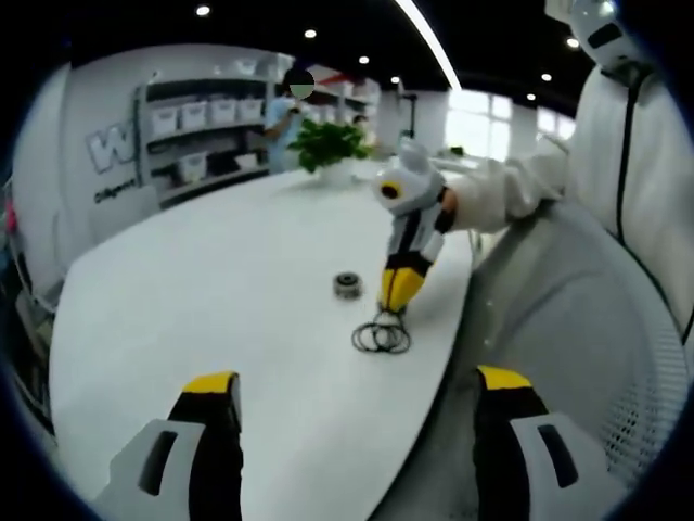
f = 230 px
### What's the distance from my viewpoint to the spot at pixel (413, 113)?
1828 millimetres

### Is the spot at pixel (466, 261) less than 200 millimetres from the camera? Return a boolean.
False

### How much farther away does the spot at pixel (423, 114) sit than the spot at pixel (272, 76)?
2308 millimetres

